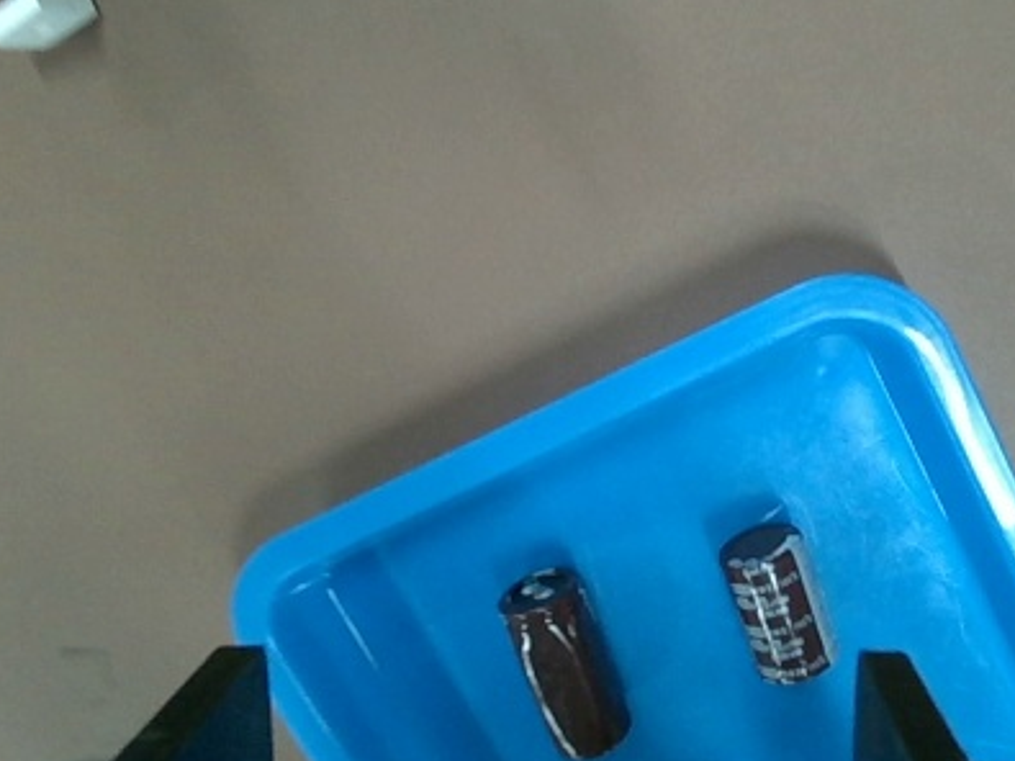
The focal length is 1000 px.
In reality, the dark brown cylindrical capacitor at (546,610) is 2.8 centimeters wide.
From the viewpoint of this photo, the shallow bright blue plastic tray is 34.2 centimeters away.
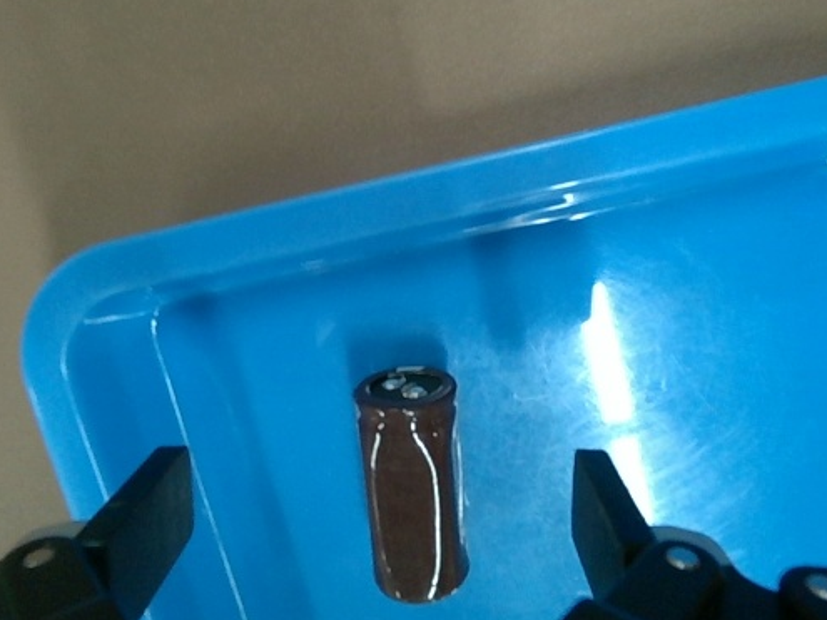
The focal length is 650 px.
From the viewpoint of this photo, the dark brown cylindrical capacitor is 17.9 centimeters away.
